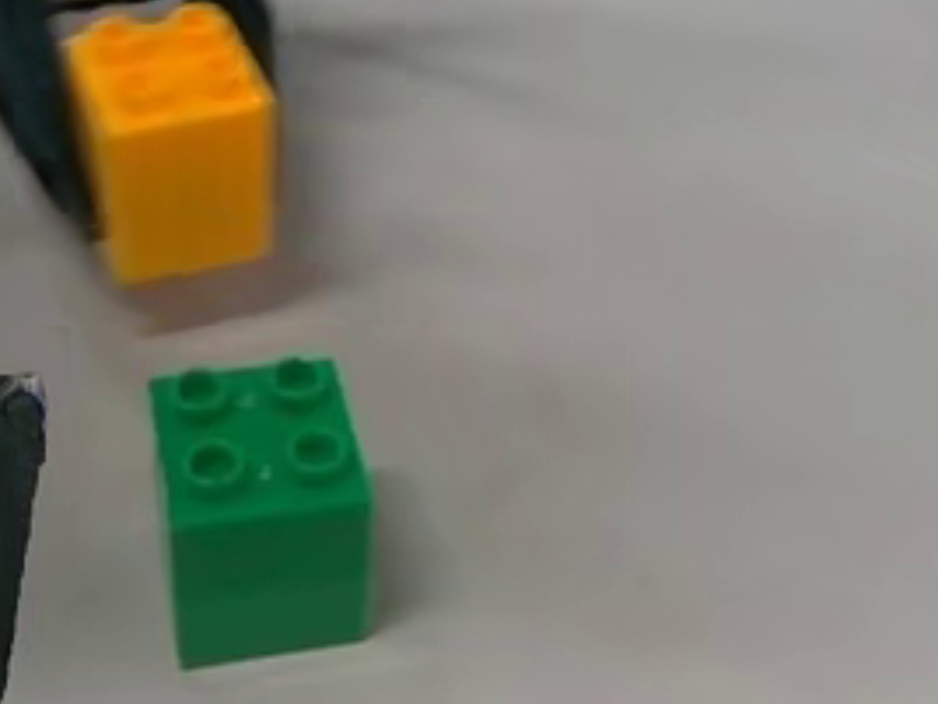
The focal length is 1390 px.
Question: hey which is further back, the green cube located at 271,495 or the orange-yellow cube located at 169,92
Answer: The orange-yellow cube is more distant.

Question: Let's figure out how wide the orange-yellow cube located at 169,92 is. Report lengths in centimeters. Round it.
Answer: It measures about 4 cm.

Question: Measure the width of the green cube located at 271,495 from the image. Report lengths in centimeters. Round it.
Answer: Best guess: 3 cm.

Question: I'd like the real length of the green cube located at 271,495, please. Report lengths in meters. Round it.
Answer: Maybe 0.04 m.

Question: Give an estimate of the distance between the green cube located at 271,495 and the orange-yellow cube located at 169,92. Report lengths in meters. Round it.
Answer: Roughly 0.09 m in a straight line.

